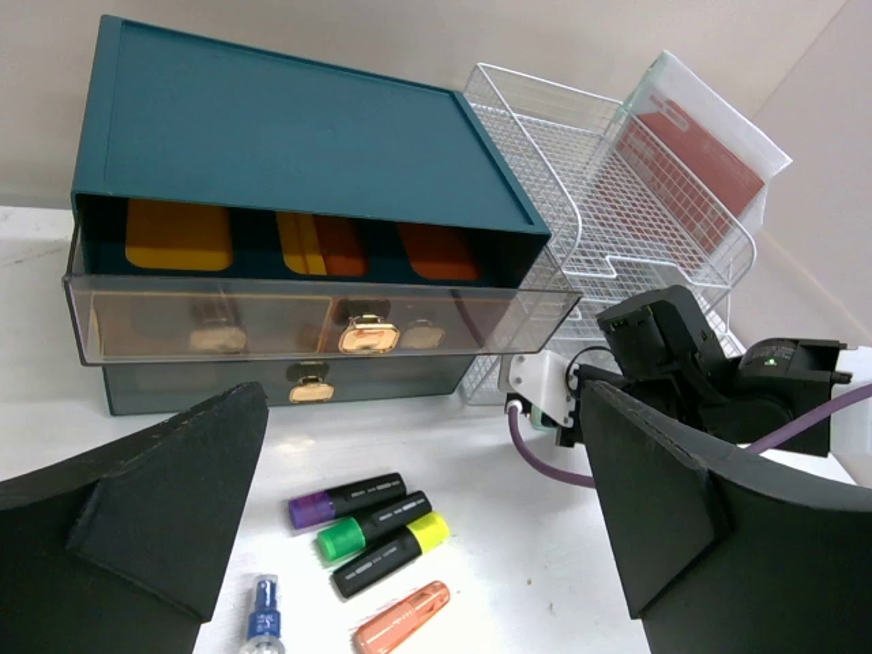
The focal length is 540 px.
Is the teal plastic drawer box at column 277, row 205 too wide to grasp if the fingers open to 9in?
yes
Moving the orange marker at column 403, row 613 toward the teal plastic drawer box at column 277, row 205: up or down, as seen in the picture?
up
